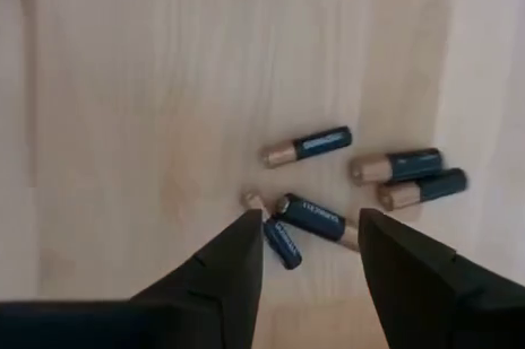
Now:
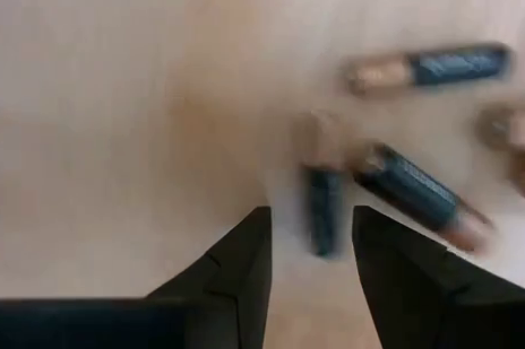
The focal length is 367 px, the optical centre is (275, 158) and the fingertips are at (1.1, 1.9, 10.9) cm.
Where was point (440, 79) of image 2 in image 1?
[316, 151]
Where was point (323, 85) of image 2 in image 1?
[249, 166]
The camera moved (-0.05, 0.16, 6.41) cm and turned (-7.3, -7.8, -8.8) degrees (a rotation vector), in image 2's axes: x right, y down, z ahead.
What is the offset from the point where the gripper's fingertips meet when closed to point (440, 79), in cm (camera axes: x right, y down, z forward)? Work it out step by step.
In image 1: (316, 151)
Lens distortion: small
Without the rotation = (316, 151) rotated by (7.3, 7.8, 8.8) degrees = (372, 114)
Shift in x = 372 - 440 = -68 px
Pixels from centre = 372 - 275 = 97 px
Depth = (focal length · move right - pixels from centre · move ahead) / shift = (367 · (-0.05) - 97 · 6.41) / (-68) = (-18.35 - 621.77) / (-68) = -640.12 / (-68) = 9.4 cm
Right of the camera = (x - centre x) · depth / focal length = (440 - 275) · 9.4 / 367 = 4.2 cm
Down from the camera = (y - centre y) · depth / focal length = (79 - 158) · 9.4 / 367 = -2.0 cm
From the fingertips = (right, down, depth) - fingertips = (4.2, -2.0, 9.4) - (1.1, 1.9, 10.9) = (3.1, -3.9, -1.5) cm
Would the fingertips close on that exact spot? no
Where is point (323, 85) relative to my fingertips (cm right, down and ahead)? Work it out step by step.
In image 1: (249, 166)
Lens distortion: small
Without the rotation = (249, 166) rotated by (7.3, 7.8, 8.8) degrees = (302, 119)
Shift in y = 119 - 85 = 34 px
Pixels from centre = 119 - 158 = -39 px
Depth = (focal length · move down - pixels from centre · move ahead) / shift = (367 · 0.16 - (-39) · 6.41) / 34 = (58.72 - (-249.99)) / 34 = 308.71 / 34 = 9.1 cm
Right of the camera = (x - centre x) · depth / focal length = (323 - 275) · 9.1 / 367 = 1.2 cm
Down from the camera = (y - centre y) · depth / focal length = (85 - 158) · 9.1 / 367 = -1.8 cm
From the fingertips = (right, down, depth) - fingertips = (1.2, -1.8, 9.1) - (1.1, 1.9, 10.9) = (0.1, -3.7, -1.8) cm
Would the fingertips close on that exact spot? no
